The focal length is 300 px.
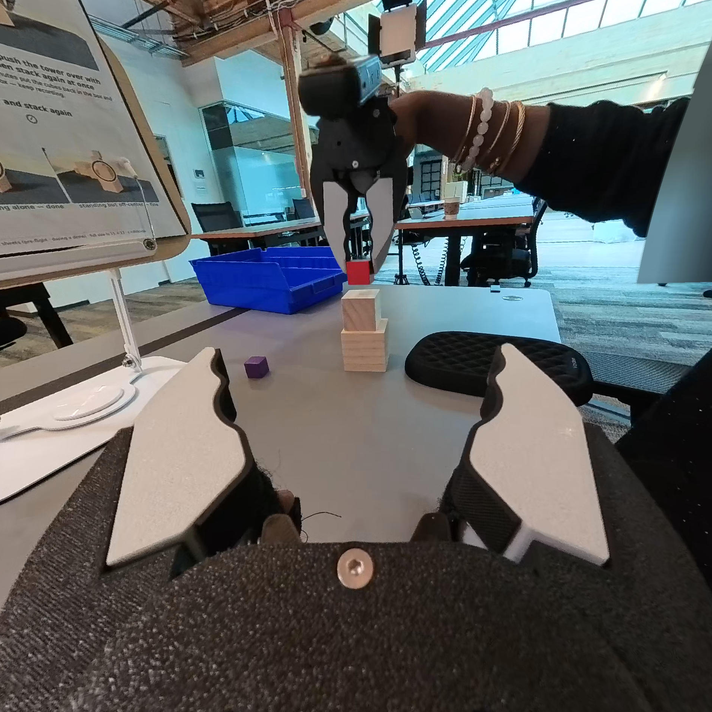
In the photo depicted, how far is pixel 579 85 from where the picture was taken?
4.96 m

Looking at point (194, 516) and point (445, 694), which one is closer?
point (445, 694)

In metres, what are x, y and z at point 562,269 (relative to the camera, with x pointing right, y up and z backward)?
(2.402, 1.000, -3.518)

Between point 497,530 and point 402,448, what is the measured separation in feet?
0.61

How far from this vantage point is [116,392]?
0.34m

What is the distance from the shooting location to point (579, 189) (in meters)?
0.33

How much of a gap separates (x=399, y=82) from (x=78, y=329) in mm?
3462

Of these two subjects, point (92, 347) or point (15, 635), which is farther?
point (92, 347)

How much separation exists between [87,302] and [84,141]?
481.0cm

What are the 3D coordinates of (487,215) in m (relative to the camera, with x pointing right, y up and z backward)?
(0.729, 0.778, -1.683)

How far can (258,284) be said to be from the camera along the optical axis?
59.8 centimetres

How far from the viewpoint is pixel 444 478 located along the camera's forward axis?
0.710ft

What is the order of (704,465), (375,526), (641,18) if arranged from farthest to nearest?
(641,18) → (704,465) → (375,526)

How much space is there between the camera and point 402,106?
311 mm

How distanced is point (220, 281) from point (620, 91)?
7.23 meters

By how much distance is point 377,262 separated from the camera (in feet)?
1.07

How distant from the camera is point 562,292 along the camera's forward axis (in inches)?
109.69

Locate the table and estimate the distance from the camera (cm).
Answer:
(347, 426), 27.7 cm
